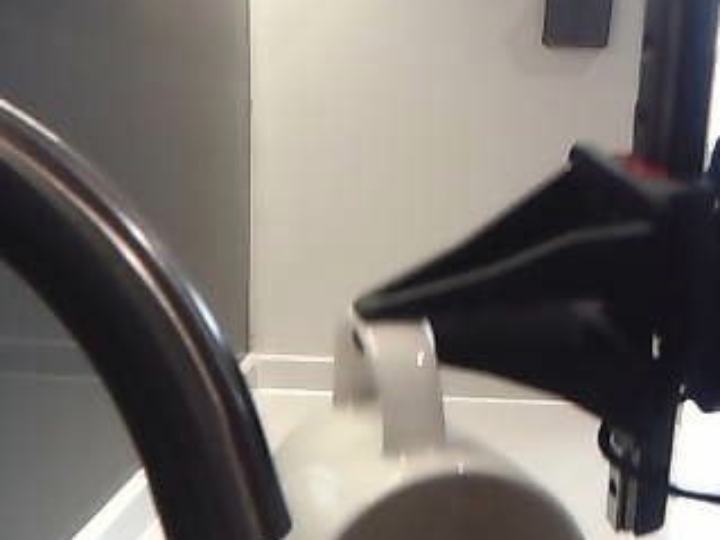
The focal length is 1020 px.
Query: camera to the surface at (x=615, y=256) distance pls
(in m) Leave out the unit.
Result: 0.292
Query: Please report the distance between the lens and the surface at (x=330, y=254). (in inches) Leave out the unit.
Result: 54.8
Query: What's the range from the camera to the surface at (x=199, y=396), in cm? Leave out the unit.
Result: 17.6
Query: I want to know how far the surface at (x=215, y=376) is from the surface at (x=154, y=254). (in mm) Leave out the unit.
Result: 24
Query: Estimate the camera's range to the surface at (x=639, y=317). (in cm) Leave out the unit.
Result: 30.2
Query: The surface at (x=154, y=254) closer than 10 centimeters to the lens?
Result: No.
